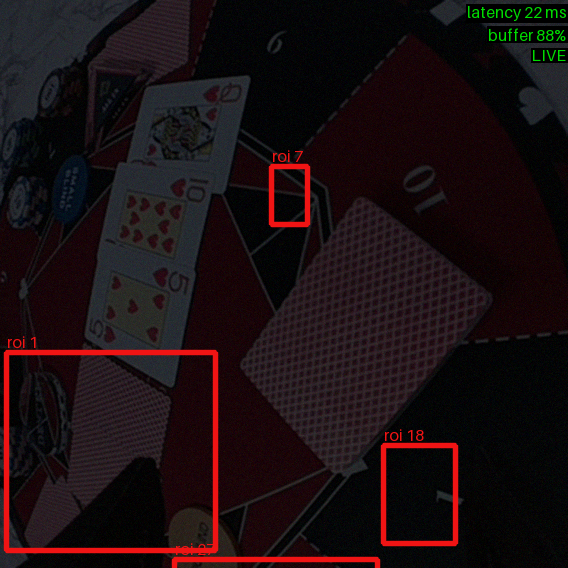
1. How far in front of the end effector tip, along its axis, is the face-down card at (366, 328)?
8.4 cm
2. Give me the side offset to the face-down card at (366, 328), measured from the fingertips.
Right 2.0 cm
